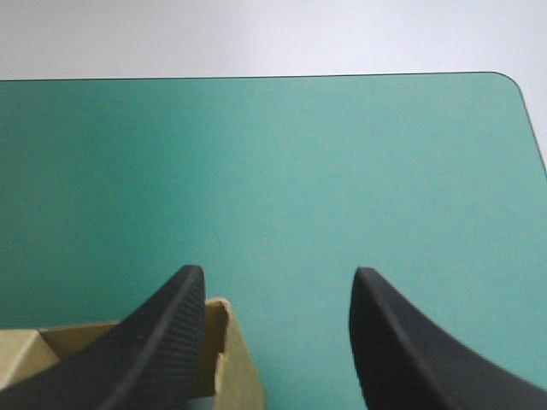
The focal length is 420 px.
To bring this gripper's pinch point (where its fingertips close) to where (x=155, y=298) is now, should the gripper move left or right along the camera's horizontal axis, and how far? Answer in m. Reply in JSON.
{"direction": "left", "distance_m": 0.028}

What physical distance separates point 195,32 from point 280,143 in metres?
0.224

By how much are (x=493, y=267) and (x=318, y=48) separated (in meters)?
0.340

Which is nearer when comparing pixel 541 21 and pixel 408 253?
pixel 408 253

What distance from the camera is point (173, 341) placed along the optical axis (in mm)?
91

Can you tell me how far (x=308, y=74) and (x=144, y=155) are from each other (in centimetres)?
22.9

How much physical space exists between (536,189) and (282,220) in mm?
270

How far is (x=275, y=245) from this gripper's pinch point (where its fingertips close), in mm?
316

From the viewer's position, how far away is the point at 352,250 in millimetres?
430

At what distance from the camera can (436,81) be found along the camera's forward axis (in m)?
0.524

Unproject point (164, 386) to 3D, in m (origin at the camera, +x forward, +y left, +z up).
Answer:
(0.085, 0.021, -0.040)

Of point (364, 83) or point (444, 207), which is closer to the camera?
point (444, 207)

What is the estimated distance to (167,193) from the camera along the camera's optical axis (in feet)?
1.555

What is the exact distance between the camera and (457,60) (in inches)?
21.20

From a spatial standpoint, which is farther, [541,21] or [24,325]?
[541,21]

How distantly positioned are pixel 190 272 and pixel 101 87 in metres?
0.510

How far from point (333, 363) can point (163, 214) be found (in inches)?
9.06

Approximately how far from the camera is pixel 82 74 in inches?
22.43

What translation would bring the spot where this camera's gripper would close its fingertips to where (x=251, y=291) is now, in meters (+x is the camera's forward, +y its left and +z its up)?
(0.294, 0.022, -0.073)

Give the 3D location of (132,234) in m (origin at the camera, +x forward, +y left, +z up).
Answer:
(0.453, 0.149, -0.053)

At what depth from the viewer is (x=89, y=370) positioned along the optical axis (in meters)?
0.070

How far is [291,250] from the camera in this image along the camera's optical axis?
1.423ft

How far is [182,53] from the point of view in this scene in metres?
0.576

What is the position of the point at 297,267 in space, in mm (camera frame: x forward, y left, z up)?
(425, -26, -83)

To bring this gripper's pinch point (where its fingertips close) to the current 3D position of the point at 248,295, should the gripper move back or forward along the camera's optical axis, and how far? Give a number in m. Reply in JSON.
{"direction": "forward", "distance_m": 0.293}
